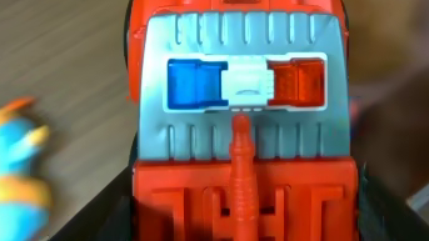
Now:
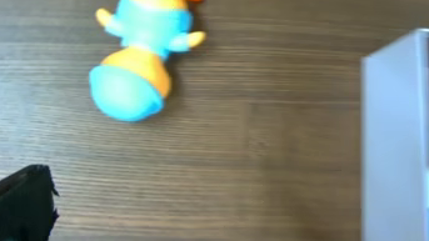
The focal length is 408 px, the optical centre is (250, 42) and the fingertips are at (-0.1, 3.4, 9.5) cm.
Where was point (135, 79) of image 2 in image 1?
out of view
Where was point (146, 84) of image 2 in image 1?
[6, 207]
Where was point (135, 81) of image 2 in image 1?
out of view
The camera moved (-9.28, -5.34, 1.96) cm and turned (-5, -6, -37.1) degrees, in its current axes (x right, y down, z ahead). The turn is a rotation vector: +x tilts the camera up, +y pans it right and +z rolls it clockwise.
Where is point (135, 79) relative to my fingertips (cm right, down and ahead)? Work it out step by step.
Same point in image 1: out of view, so can't triangulate
Depth by eye ~ 27.0 cm
Right of the camera = (x - centre x) * depth / focal length = (135 - 250) * 27.0 / 408 = -7.6 cm
Down from the camera = (y - centre y) * depth / focal length = (79 - 42) * 27.0 / 408 = 2.4 cm
Offset = (right, down, depth) - fingertips = (-7.6, 2.4, 27.0) - (-0.1, 3.4, 9.5) = (-7.5, -1.0, 17.5) cm
Between the fingers? no
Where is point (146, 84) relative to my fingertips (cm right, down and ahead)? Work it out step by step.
Same point in image 1: (6, 207)
Lens distortion: small
With the camera's turn undone = (6, 207) rotated by (5, 6, 37.1) degrees = (27, 8)
Shift in x = 27 - 146 = -119 px
Pixels from centre = 27 - 250 = -223 px
Depth = (focal length * move right - pixels from centre * move ahead) / shift = (408 * (-9.28) - (-223) * 1.96) / (-119) = (-3786.24 - (-437.08)) / (-119) = -3349.16 / (-119) = 28.1 cm
Right of the camera = (x - centre x) * depth / focal length = (146 - 250) * 28.1 / 408 = -7.2 cm
Down from the camera = (y - centre y) * depth / focal length = (84 - 42) * 28.1 / 408 = 2.9 cm
Offset = (right, down, depth) - fingertips = (-7.2, 2.9, 28.1) - (-0.1, 3.4, 9.5) = (-7.1, -0.5, 18.6) cm
Between the fingers? no
